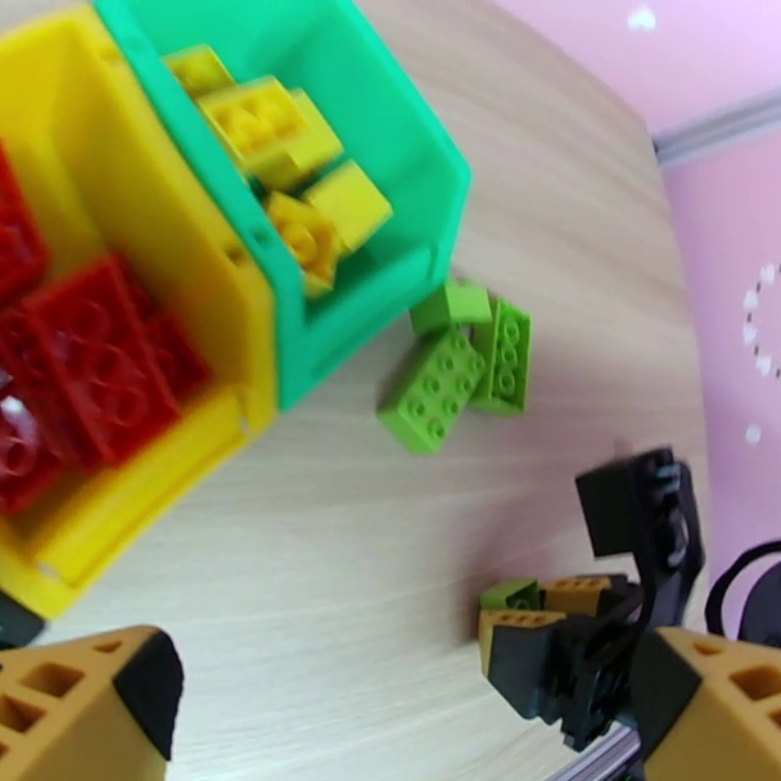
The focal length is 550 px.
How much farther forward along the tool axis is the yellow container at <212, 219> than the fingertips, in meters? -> Roughly 0.102 m.
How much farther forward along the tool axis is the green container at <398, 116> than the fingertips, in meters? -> Roughly 0.199 m.
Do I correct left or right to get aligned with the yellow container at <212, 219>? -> Left, judging by the image.
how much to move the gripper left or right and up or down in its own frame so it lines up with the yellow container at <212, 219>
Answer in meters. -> Move 0.060 m left and 0.064 m up.
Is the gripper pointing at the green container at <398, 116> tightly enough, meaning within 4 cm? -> No
